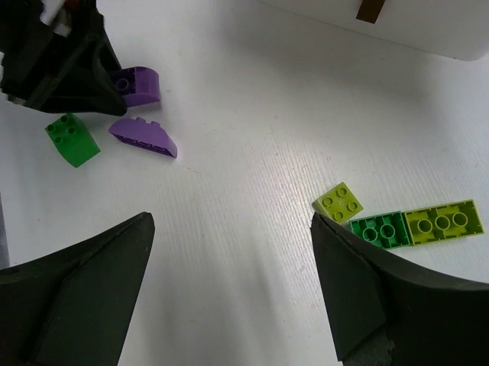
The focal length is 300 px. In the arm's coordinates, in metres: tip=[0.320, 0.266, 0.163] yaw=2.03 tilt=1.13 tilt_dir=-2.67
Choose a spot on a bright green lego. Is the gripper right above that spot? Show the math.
Bright green lego: pixel (72, 139)
Going straight down, the gripper lands at: (242, 241)
Gap right in the image ≈ -0.175 m
Gap up in the image ≈ 0.100 m
Image right, in the arm's axes = (cos(yaw), sin(yaw)) = (cos(2.03), sin(2.03)) = (-0.443, 0.896)
Image up, in the arm's axes = (-sin(yaw), cos(yaw)) = (-0.896, -0.443)
Move = gap right · image right + gap up · image up = -0.175 · (-0.443, 0.896) + 0.100 · (-0.896, -0.443) = (-0.012, -0.201) m
Goal = tip + move = (0.320, 0.266) + (-0.012, -0.201) = (0.308, 0.065) m
Distance to move = √((-0.012)² + (-0.201)²) = 0.201 m
Lined up (within 0.02 m)? 0.201 ≥ 0.02, so no
